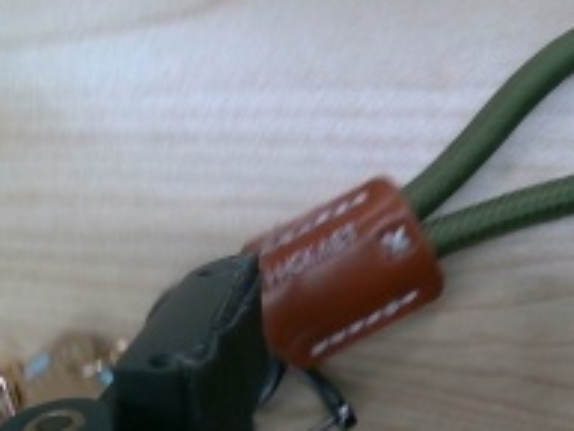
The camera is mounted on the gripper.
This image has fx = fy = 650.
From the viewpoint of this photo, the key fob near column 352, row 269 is 11 centimetres away.
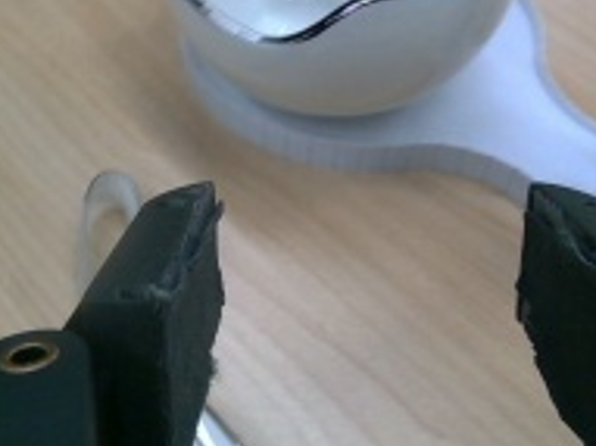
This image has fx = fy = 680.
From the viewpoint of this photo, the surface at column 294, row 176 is 27 centimetres away.
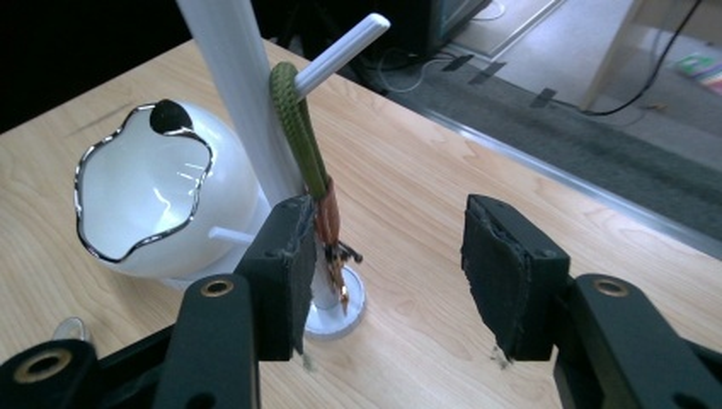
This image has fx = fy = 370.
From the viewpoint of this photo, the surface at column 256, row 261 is 7 centimetres away.
